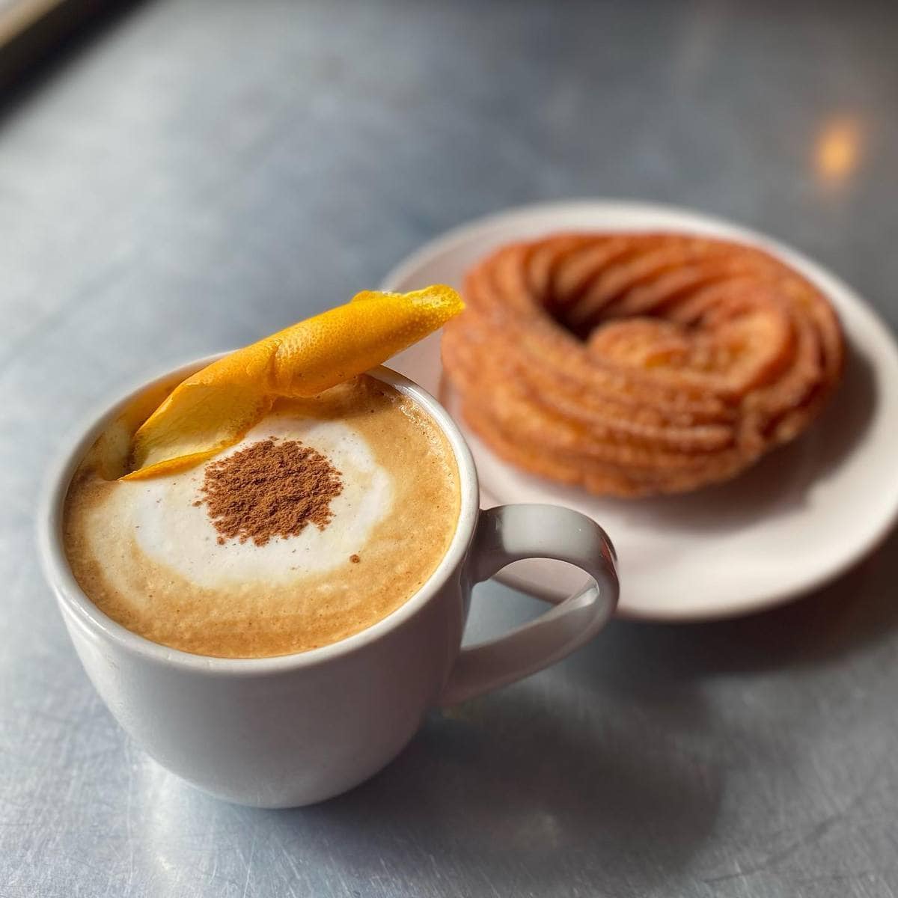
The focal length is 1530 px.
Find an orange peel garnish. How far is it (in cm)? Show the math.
Location: (283, 373)
Edges: (121, 479), (450, 287)
Span in pixels = √((450 - 121)² + (479 - 287)²) = 381 px
Actual span ≈ 8.1 cm
Distance = focal length · actual span / span in pixels = 1530 · 8.1 / 381 = 32.5 cm
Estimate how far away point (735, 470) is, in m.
0.435
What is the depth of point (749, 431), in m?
0.444
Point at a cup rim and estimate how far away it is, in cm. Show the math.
Location: (221, 665)
Edges: (41, 557), (472, 529)
Span in pixels = √((472 - 41)² + (557 - 529)²) = 432 px
Actual span ≈ 8.5 cm
Distance = focal length · actual span / span in pixels = 1530 · 8.5 / 432 = 30.1 cm
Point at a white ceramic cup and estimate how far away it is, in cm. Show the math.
Location: (344, 677)
Edges: (111, 704), (614, 587)
Span in pixels = √((614 - 111)² + (704 - 587)²) = 516 px
Actual span ≈ 10.4 cm
Distance = focal length · actual span / span in pixels = 1530 · 10.4 / 516 = 30.8 cm
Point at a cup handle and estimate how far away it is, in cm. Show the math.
Location: (560, 619)
Edges: (462, 700), (575, 512)
Span in pixels = √((575 - 462)² + (700 - 512)²) = 219 px
Actual span ≈ 4.7 cm
Distance = focal length · actual span / span in pixels = 1530 · 4.7 / 219 = 32.8 cm
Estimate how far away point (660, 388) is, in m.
0.448
